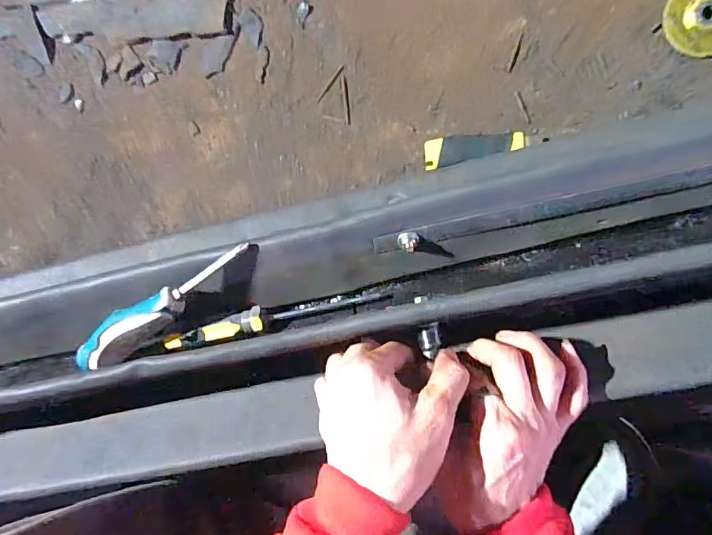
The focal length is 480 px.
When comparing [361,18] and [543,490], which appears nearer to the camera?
[543,490]

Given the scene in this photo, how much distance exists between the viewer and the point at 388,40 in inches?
25.31

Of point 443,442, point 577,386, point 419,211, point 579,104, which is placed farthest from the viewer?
point 579,104

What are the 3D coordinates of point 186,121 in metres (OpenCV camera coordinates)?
(-0.238, -0.204, 0.667)

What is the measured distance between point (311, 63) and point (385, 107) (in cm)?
11.8

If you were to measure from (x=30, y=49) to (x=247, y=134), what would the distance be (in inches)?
13.30

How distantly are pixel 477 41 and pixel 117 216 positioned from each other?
1.822 ft

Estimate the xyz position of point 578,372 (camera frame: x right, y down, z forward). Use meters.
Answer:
(0.144, 0.068, 0.311)

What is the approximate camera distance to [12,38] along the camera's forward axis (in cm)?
67.7

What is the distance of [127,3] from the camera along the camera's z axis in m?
0.649

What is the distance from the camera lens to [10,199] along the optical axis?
2.332ft

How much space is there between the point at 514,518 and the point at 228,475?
8.62 inches

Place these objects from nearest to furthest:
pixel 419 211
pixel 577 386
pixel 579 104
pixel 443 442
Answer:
pixel 443 442, pixel 577 386, pixel 419 211, pixel 579 104

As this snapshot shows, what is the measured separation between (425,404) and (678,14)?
0.596 m

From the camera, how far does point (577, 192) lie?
34.0 cm

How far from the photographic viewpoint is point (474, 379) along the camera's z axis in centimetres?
31.2

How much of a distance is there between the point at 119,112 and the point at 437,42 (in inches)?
17.81

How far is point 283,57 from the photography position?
2.142 feet

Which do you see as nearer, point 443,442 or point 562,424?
point 443,442

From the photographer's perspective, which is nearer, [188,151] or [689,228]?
[689,228]

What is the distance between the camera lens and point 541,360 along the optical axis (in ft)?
0.993

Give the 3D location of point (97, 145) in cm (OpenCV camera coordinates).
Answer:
(-37.6, -17.7, 68.6)

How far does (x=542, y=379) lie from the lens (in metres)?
0.301
